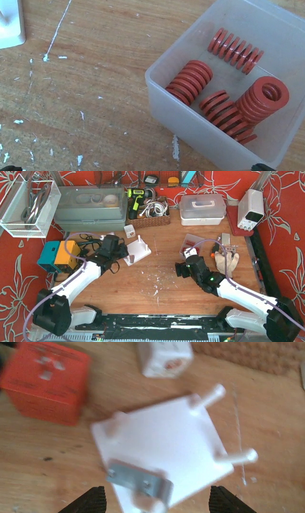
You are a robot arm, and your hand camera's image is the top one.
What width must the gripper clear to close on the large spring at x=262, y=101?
2.9 centimeters
